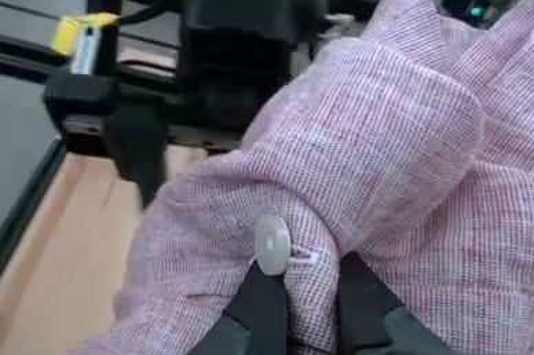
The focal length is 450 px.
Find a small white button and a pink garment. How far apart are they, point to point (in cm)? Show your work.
Small white button: at (273, 230), depth: about 9.2 cm
Pink garment: at (416, 154), depth: about 9.4 cm
Difference across the image: about 3.4 cm
Depth difference = 9.4 - 9.2 = 0.2 cm
Straight-line distance = sqrt(difference across the image^2 + depth difference^2) = sqrt(3.4^2 + 0.2^2) = 3.4 cm
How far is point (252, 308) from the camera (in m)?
0.08
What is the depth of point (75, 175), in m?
0.48
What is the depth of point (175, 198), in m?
0.12
